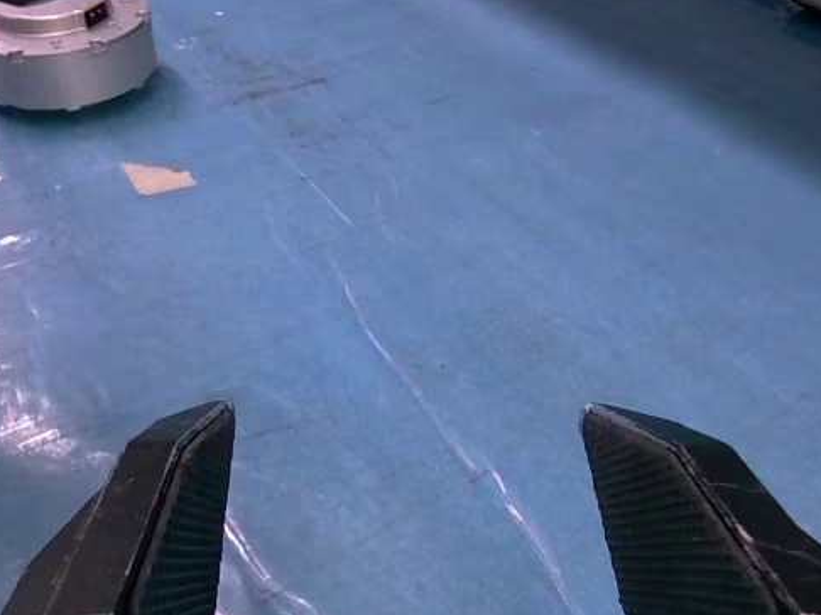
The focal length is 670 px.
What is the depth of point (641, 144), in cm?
33.8
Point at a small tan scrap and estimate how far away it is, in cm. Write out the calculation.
Position in the image: (157, 178)
Opposite edges: (129, 177), (193, 185)
Apparent size = sqrt((193 - 129)**2 + (185 - 177)**2) = 64 px
Physical size ~ 2.9 cm
Distance = focal length * physical size / apparent size = 670 * 2.9 / 64 = 30.4 cm
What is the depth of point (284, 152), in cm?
31.8
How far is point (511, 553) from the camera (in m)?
0.182
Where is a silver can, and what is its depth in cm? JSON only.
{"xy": [51, 44], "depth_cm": 29.8}
